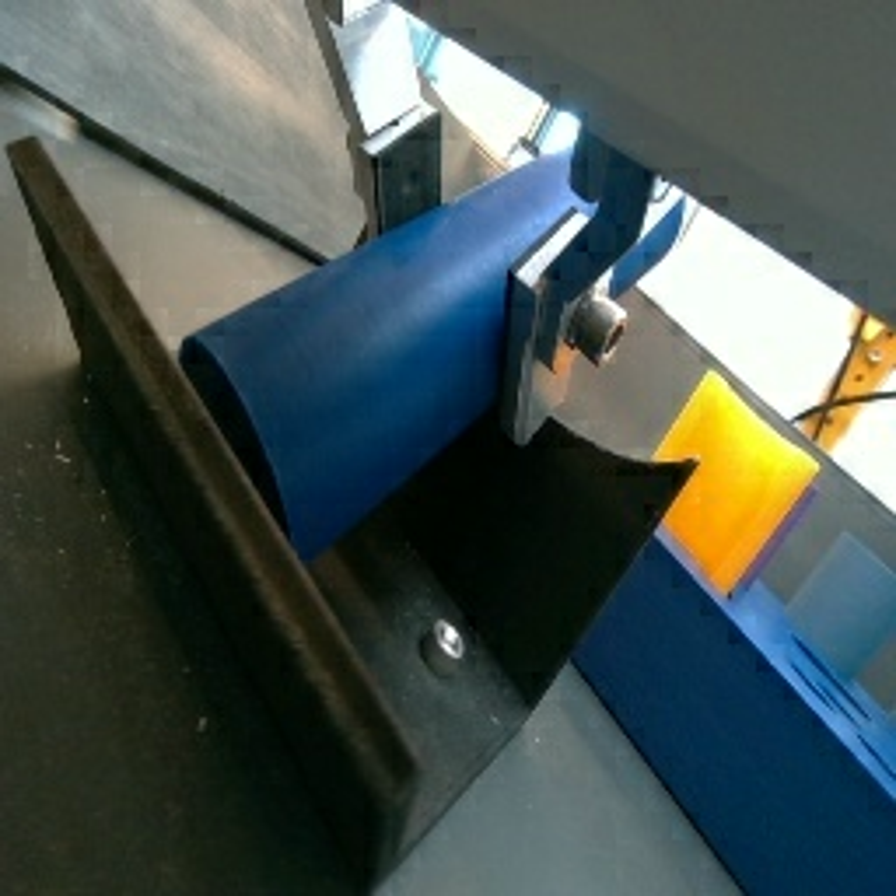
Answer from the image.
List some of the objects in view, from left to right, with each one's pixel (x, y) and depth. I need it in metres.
black metal bracket: [407, 656]; 0.133 m
yellow plastic sheet: [747, 477]; 0.217 m

